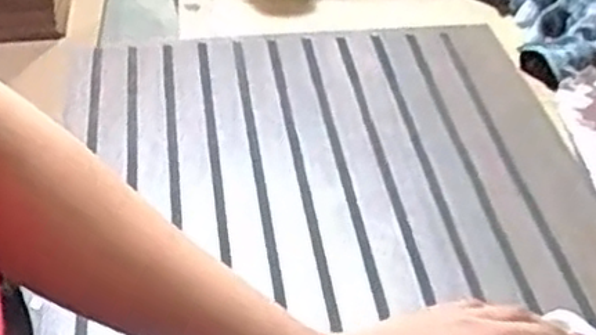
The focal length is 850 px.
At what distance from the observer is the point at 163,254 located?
1.419 ft

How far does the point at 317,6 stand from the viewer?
3.060 feet

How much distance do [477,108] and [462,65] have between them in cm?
5.8

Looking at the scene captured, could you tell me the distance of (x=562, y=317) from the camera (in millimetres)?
548

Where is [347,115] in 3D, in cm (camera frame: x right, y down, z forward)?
(4.1, -4.5, 74.5)

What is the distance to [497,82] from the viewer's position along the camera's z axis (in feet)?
2.609

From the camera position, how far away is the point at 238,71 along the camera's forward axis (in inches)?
31.27

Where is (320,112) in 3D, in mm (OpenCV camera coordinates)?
(18, -48, 749)

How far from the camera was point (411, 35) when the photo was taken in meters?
0.848

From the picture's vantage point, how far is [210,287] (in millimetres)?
441

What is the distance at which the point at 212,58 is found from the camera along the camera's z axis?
0.800 m

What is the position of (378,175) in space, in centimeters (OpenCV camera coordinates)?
(6.1, 0.5, 69.0)

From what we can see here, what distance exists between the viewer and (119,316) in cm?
44.3
